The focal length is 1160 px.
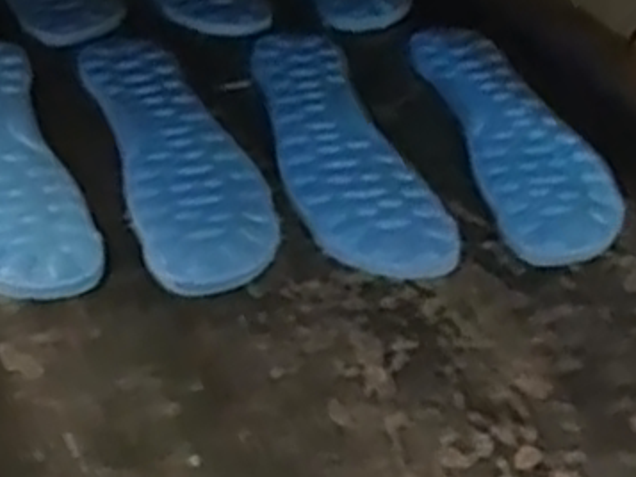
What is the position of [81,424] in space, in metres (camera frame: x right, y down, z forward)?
(-0.109, 0.086, 0.527)

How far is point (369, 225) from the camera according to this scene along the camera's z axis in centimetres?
65.2

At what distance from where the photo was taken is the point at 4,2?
80.5cm

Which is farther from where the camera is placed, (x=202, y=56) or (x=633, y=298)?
(x=202, y=56)

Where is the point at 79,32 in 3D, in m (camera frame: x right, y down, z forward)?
(-0.165, -0.142, 0.794)

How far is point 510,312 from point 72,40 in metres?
0.362

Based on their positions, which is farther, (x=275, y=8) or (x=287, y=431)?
(x=275, y=8)

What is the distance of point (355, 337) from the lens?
1.946 feet

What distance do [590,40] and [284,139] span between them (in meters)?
0.298

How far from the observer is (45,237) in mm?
610

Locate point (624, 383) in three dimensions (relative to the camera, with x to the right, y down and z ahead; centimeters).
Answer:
(15.0, 7.2, 58.2)

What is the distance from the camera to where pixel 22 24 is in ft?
2.629

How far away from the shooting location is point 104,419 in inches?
20.85

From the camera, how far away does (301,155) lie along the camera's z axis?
27.38 inches

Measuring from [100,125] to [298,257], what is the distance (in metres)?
0.168

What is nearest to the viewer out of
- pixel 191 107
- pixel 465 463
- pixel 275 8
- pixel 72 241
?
pixel 465 463

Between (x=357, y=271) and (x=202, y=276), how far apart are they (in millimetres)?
86

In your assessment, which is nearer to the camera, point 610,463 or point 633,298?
point 610,463

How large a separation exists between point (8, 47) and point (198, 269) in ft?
0.839

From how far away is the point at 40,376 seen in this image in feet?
1.786

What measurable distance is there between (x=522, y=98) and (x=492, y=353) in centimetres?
24.2

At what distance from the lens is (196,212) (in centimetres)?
64.0

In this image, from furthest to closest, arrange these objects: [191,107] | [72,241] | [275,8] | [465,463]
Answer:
[275,8] > [191,107] > [72,241] > [465,463]
